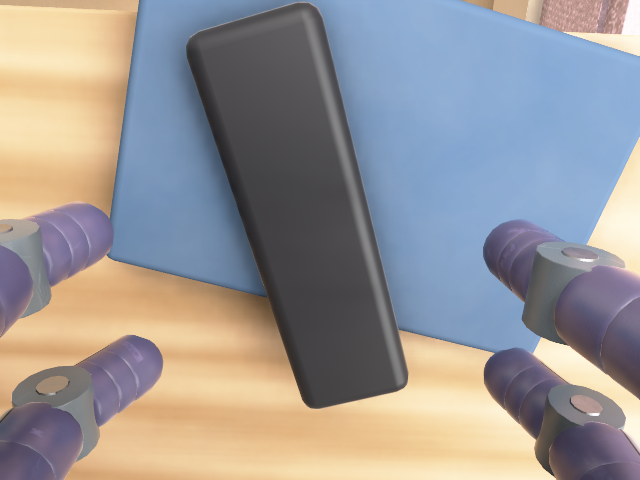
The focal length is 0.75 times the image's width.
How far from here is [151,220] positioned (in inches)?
8.74

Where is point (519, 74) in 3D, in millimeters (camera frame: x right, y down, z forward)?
(83, -69, 201)

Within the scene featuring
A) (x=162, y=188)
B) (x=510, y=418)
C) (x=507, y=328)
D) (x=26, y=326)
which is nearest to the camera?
(x=162, y=188)

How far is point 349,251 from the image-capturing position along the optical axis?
0.208m

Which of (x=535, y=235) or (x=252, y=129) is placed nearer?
(x=535, y=235)

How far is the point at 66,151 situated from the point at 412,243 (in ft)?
0.566

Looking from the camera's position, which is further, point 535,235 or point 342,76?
point 342,76

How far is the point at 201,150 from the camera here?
21.1 cm

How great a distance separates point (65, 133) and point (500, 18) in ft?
0.662

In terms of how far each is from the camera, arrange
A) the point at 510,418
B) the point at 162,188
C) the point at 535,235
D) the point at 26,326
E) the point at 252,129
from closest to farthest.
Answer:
the point at 535,235, the point at 252,129, the point at 162,188, the point at 26,326, the point at 510,418

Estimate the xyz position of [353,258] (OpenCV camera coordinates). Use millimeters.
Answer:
(14, 8, 209)

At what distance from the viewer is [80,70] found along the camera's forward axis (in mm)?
224

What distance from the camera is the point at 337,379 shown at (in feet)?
0.756

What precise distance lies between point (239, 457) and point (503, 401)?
0.202m

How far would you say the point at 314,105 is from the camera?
18.8cm

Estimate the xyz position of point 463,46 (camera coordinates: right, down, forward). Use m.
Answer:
(0.058, -0.079, 0.197)

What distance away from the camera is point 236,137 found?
0.192 m

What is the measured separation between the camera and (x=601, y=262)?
0.111m

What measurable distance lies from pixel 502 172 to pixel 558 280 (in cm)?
11.5

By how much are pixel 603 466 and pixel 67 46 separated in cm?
25.2

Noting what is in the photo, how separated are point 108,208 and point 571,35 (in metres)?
0.226

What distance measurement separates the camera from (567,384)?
0.141 m
